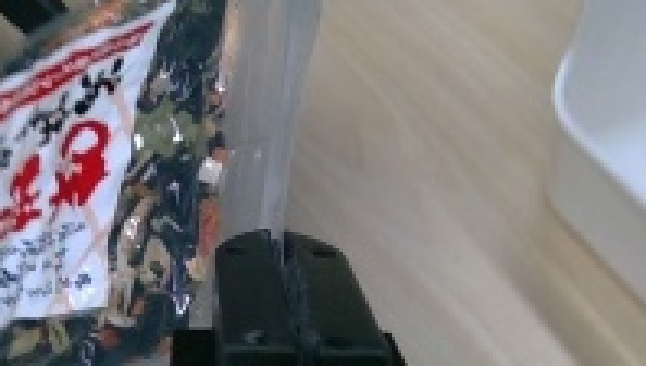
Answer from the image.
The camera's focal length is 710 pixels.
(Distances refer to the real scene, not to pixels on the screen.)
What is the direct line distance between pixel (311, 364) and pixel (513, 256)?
18.7 centimeters
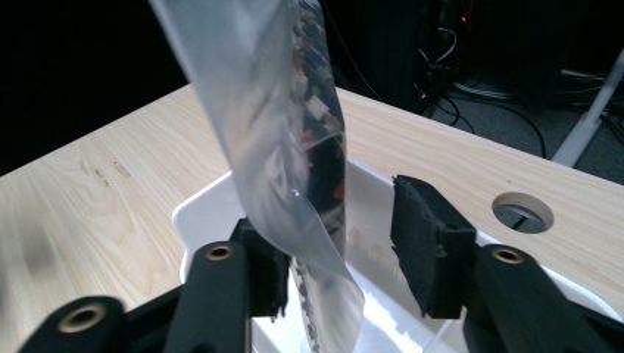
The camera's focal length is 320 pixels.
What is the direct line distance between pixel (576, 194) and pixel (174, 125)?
49.9 centimeters
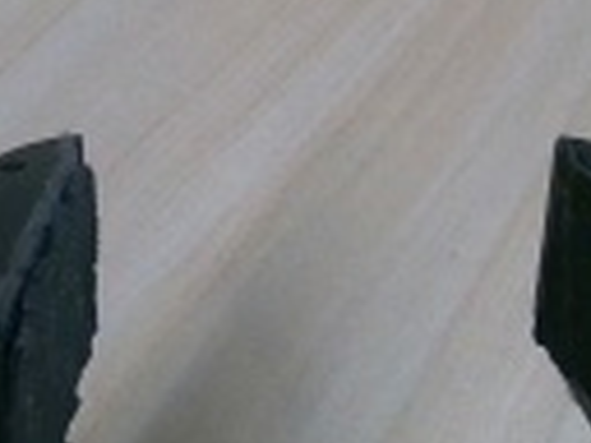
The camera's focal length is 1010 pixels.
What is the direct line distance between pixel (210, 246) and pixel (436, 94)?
5.4 centimeters
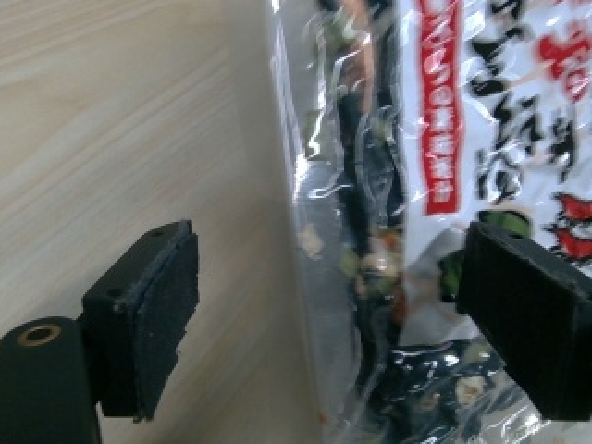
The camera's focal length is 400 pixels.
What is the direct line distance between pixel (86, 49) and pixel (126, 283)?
13.0 centimeters
